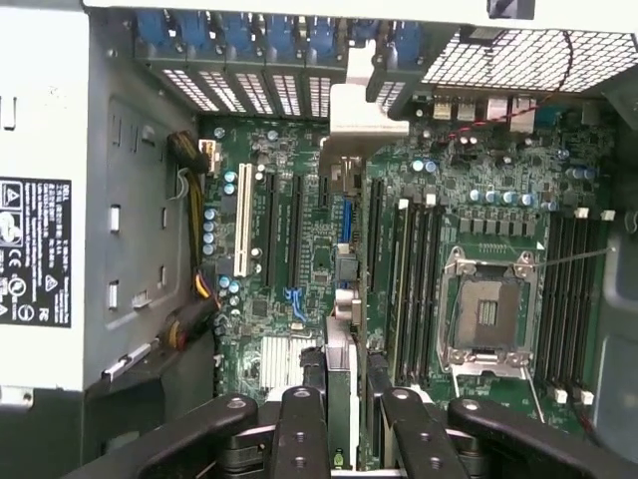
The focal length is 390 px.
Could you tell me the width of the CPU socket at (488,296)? It's about 3 inches across.
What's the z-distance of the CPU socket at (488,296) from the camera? About 12 inches from the camera.
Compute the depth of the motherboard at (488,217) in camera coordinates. It's roughly 12 inches from the lens.
